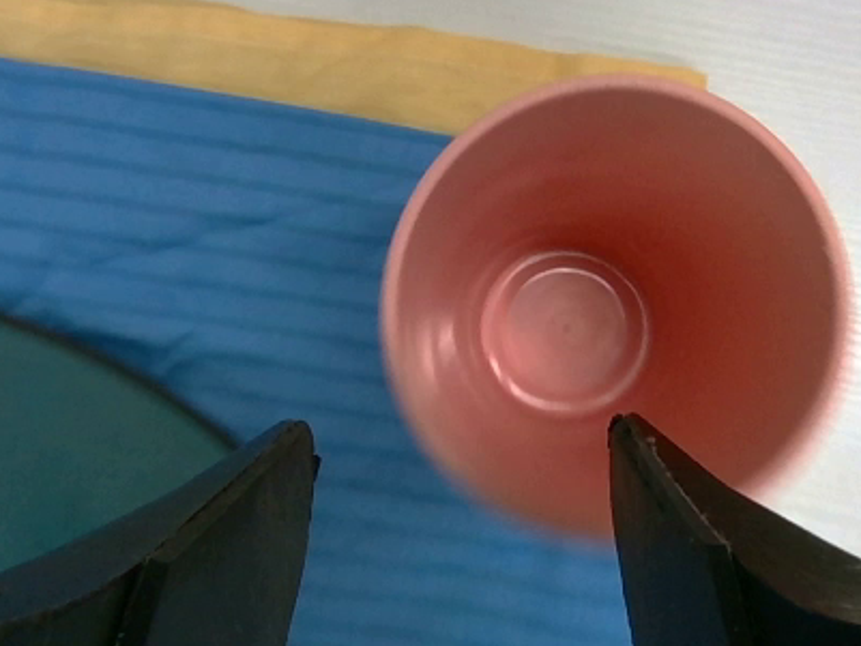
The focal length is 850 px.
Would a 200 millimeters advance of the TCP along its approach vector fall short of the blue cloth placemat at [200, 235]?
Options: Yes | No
No
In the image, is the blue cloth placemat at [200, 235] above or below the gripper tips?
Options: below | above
above
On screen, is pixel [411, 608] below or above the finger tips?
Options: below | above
below
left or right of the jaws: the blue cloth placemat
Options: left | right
left
